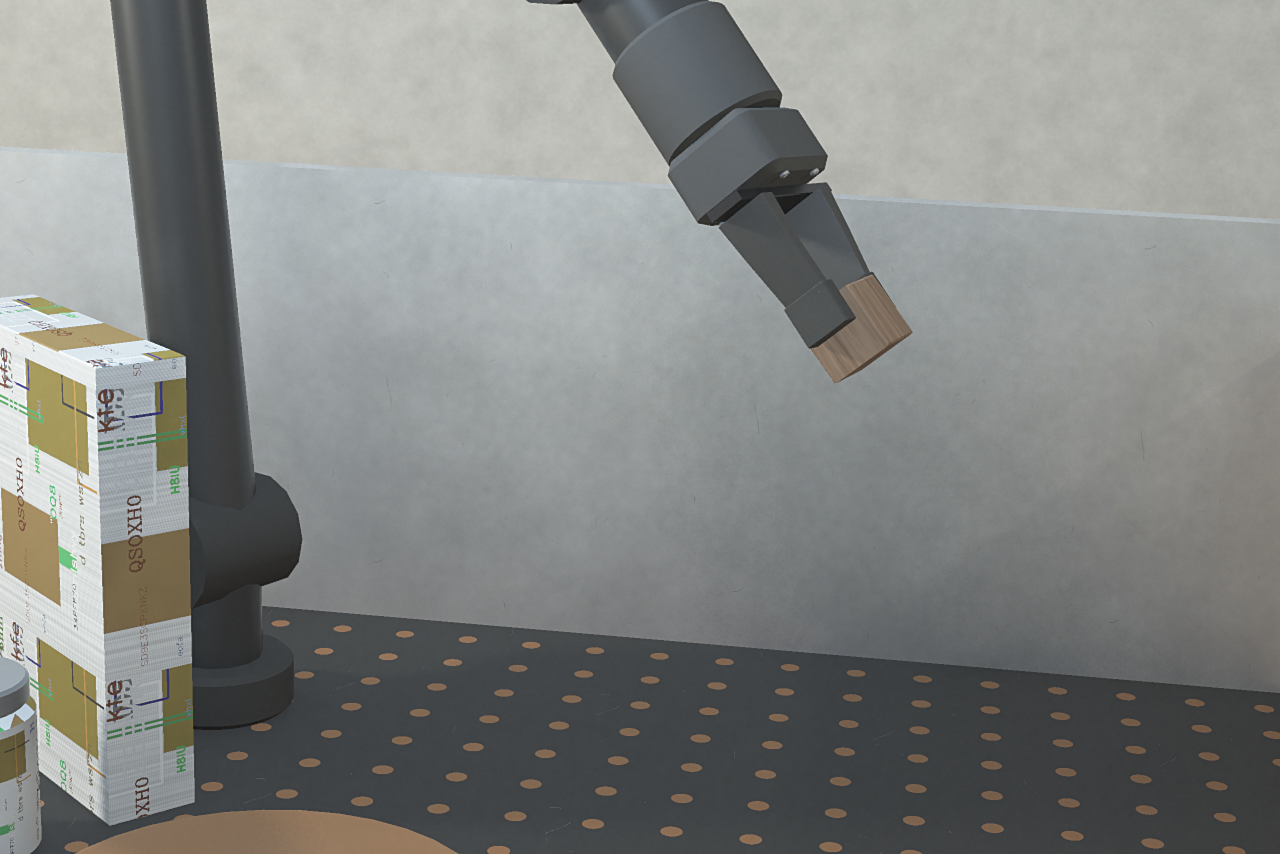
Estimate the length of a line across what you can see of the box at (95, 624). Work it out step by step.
True size: about 29.0 cm
Edge pixels: (89, 317), (99, 817)
Size in pixels = sqrt((99 - 89)^2 + (817 - 317)^2) = 500 px
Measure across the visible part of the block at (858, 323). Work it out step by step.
True size: about 4.7 cm
Edge pixels: (815, 354), (891, 301)
Size in pixels = sqrt((891 - 815)^2 + (354 - 301)^2) = 93 px
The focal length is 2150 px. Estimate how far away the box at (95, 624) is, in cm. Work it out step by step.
Depth = focal length * true size / size in pixels = 2150 * 29.0 / 500 = 124.7 cm
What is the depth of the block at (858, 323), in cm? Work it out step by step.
Depth = focal length * true size / size in pixels = 2150 * 4.7 / 93 = 108.7 cm
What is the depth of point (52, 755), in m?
1.280
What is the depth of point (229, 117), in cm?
328.7
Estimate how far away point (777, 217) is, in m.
1.024
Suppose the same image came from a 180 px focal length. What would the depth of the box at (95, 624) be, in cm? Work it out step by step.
Depth = focal length * true size / size in pixels = 180 * 29.0 / 500 = 10.4 cm
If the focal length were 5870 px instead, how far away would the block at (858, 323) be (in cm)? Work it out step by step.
Depth = focal length * true size / size in pixels = 5870 * 4.7 / 93 = 296.7 cm
